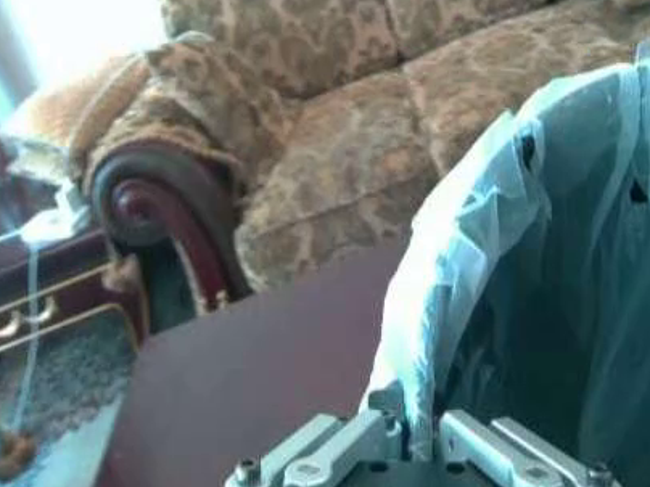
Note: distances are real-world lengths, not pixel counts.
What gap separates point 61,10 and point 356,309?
1775 mm

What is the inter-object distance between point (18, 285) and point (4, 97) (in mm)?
948

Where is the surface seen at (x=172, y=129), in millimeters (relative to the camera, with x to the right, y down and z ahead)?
(-380, -219, 1362)

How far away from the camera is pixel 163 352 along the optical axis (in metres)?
0.94

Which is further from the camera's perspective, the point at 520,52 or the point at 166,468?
the point at 520,52

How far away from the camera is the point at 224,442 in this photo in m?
0.73

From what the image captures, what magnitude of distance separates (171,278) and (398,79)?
32.57 inches

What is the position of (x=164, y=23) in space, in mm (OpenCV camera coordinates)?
(-524, -549, 1775)

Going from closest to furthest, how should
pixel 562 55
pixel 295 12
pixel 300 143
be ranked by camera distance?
pixel 562 55, pixel 300 143, pixel 295 12

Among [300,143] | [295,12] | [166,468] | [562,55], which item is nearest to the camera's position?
[166,468]

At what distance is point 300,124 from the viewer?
5.364 ft

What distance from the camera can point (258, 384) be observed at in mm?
790

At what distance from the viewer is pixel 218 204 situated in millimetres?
1377

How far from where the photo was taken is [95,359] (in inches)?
73.72

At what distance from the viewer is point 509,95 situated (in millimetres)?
1250

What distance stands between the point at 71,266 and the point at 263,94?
637 millimetres

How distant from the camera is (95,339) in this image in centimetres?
193.3

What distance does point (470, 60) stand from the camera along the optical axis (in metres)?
1.48

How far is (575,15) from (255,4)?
40.08 inches

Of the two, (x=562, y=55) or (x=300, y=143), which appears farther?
(x=300, y=143)

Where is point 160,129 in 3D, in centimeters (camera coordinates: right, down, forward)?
(-40.8, -21.6, 135.1)

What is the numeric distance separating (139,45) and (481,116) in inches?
56.19

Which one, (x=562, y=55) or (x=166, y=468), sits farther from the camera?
(x=562, y=55)
